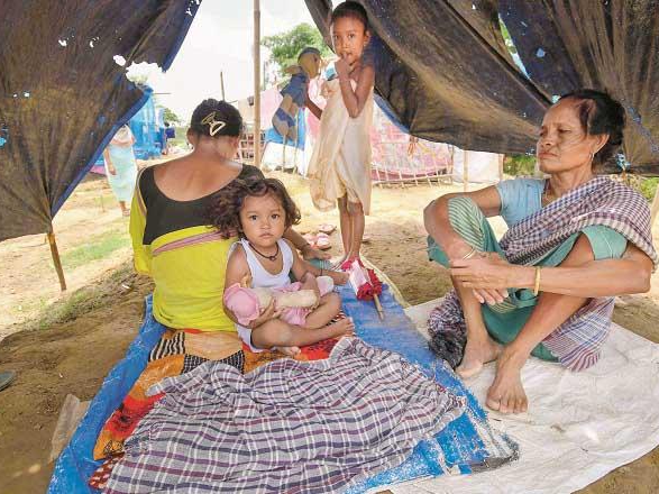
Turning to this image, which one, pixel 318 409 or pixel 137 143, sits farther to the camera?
pixel 137 143

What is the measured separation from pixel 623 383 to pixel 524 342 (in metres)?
0.53

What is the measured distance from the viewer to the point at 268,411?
1504mm

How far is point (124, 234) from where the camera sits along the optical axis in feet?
18.0

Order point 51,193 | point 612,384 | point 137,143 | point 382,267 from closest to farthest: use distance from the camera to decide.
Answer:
point 612,384, point 51,193, point 382,267, point 137,143

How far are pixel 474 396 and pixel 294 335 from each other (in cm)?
82

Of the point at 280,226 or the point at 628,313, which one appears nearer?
the point at 280,226

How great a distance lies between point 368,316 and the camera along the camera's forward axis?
2.43 metres

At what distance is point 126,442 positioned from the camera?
1395 millimetres

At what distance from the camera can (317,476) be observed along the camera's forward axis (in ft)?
4.30

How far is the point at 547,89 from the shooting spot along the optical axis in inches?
94.4

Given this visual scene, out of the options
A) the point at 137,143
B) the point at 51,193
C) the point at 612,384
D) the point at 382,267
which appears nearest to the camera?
the point at 612,384

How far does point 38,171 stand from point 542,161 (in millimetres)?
2529

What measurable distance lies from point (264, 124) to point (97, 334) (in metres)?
10.2

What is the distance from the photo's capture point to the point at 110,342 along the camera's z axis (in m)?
2.49

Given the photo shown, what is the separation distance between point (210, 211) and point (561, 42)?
200cm

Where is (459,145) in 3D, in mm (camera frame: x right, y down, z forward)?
(1163, -907, 3666)

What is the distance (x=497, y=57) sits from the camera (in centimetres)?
245

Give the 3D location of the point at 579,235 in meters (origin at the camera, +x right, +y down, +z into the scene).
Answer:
(0.95, -0.04, 1.54)

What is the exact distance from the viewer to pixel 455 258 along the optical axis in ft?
5.42

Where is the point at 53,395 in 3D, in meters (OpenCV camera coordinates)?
(-1.29, 0.69, 1.99)

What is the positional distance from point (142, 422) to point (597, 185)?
1.91 metres

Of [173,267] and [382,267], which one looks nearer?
[173,267]
